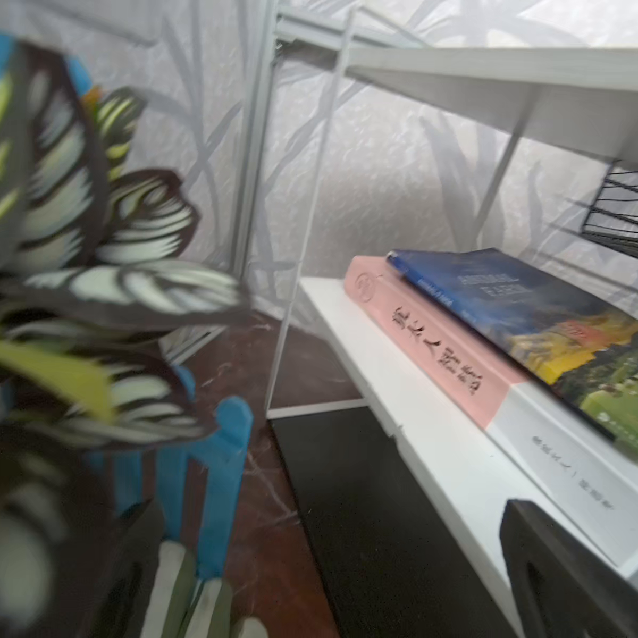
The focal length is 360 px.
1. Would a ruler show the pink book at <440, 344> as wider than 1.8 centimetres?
yes
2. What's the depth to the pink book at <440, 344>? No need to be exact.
I'd estimate 24 centimetres.
